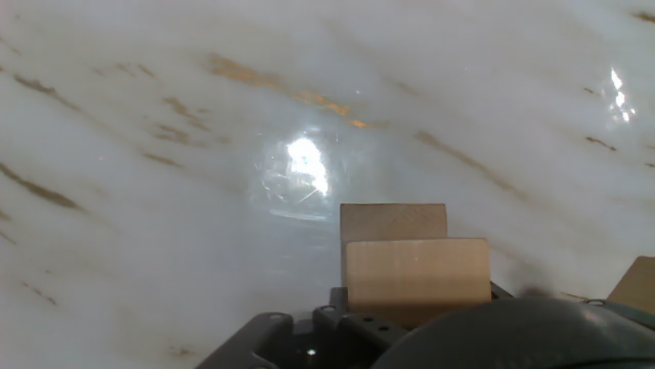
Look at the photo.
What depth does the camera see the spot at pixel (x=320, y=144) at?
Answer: about 315 millimetres
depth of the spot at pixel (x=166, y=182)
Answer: about 311 millimetres
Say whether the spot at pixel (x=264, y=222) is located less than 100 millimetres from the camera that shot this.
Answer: no
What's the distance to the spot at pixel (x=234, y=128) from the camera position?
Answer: about 315 millimetres
